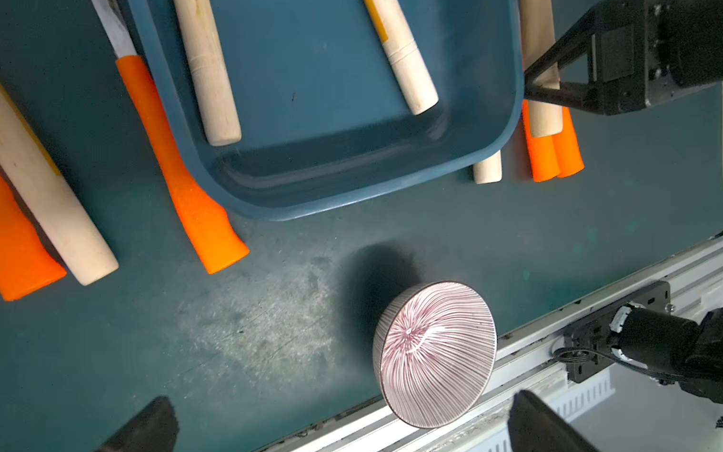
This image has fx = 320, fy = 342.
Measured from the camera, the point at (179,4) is 20.0 centimetres away.
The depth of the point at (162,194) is 21.6 centimetres.
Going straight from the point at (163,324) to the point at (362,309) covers 16.3 centimetres.
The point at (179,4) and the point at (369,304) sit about 25.3 centimetres from each other.
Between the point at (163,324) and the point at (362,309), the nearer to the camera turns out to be the point at (163,324).
